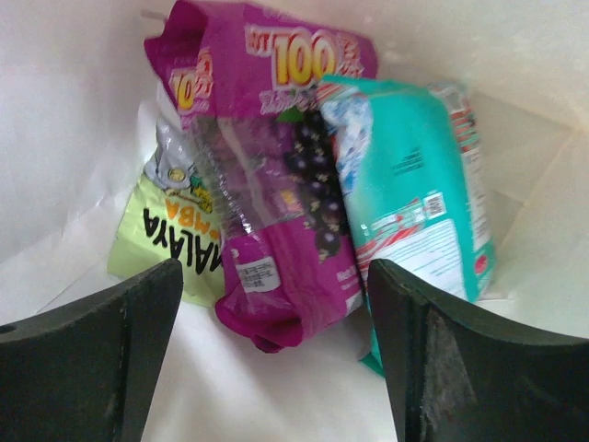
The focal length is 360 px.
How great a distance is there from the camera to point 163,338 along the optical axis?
12.7 cm

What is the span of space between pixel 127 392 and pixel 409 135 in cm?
16.6

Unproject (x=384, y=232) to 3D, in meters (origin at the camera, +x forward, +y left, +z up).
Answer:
(0.177, -0.043, -0.004)

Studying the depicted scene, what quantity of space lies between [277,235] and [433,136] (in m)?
0.107

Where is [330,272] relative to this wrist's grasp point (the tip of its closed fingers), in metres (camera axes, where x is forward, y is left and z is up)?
(0.017, -0.024, -0.005)

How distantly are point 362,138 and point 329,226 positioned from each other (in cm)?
4.5

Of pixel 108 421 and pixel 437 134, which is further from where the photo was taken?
pixel 437 134

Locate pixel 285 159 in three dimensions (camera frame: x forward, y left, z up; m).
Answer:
(0.168, 0.004, 0.030)

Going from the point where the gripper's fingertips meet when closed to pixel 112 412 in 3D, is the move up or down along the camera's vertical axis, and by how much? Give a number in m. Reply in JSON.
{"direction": "down", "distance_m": 0.030}

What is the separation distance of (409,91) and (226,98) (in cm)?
10.4

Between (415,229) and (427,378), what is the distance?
108 millimetres

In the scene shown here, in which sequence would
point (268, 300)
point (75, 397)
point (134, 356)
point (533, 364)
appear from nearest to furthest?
point (533, 364), point (75, 397), point (134, 356), point (268, 300)

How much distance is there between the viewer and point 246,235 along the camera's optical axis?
15.6 cm

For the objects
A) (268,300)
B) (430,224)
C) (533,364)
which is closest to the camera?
(533,364)

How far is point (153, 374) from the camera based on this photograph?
0.117 metres

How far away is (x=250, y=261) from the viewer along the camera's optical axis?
0.158 meters

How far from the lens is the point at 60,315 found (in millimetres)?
84

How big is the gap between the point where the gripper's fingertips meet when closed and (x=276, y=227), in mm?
18

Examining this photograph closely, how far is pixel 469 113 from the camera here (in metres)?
0.230

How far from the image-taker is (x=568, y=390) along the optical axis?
0.167ft

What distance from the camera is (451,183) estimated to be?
0.204m

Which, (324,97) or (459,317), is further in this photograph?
(324,97)

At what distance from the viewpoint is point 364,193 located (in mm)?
171

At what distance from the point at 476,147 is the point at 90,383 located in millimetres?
235

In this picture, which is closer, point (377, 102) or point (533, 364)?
point (533, 364)

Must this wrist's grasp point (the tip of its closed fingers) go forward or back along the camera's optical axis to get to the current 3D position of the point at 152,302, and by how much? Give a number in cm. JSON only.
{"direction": "back", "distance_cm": 3.3}

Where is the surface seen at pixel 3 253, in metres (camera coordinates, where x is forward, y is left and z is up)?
(0.215, 0.175, -0.018)
